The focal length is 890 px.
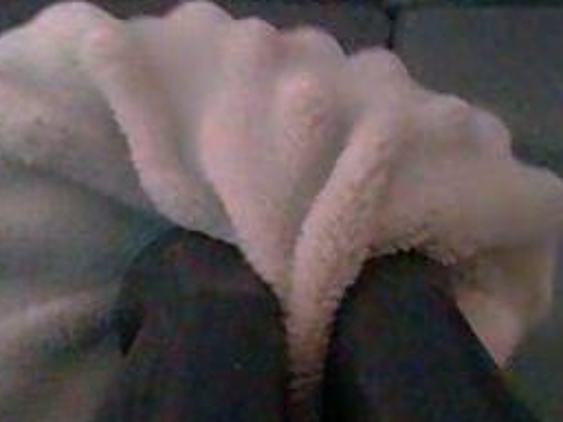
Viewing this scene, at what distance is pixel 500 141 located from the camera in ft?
0.37

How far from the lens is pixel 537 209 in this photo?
106 millimetres

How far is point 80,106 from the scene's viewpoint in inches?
4.12

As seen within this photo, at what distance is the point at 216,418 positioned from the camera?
0.06m

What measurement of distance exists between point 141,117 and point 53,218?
0.63 inches

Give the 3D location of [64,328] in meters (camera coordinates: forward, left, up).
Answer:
(0.100, 0.024, -0.013)

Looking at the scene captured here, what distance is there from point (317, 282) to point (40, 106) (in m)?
0.04

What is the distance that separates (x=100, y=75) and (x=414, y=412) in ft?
0.19

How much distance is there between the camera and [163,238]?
98mm

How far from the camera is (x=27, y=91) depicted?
106mm

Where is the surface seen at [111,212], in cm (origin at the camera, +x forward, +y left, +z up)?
(10.5, 2.0, 0.0)

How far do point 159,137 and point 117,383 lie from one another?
0.115 feet

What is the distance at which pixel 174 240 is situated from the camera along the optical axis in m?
0.09

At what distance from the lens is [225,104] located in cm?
9.9

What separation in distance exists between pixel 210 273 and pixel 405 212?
0.02 m

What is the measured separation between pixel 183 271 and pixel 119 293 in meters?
0.02

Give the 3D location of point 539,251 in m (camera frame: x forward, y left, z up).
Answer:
(0.109, -0.030, -0.005)

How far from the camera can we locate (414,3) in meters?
1.00
